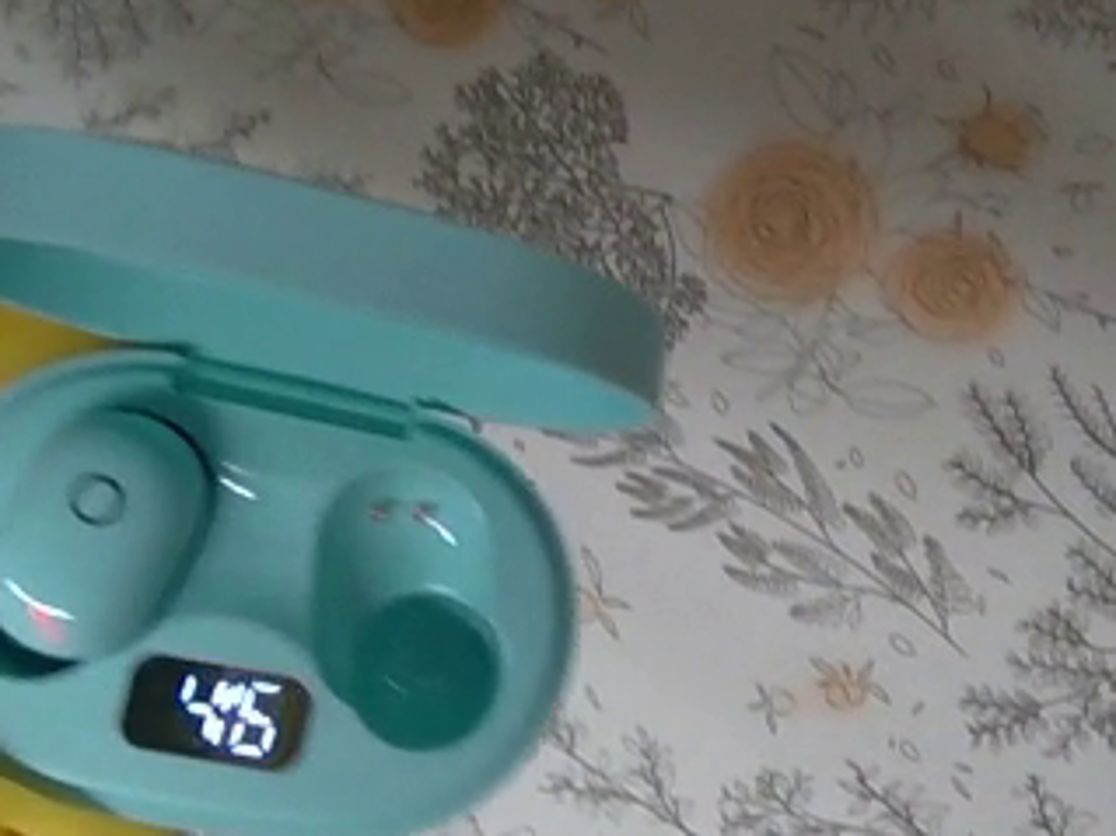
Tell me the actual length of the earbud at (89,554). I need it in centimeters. About 2.1 centimeters.
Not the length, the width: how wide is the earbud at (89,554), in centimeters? It measures about 1.5 centimeters.
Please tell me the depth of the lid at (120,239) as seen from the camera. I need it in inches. About 3.5 inches.
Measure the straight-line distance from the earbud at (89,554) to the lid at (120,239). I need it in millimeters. The distance is about 33 millimeters.
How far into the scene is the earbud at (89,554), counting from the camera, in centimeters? About 11.1 centimeters from the camera.
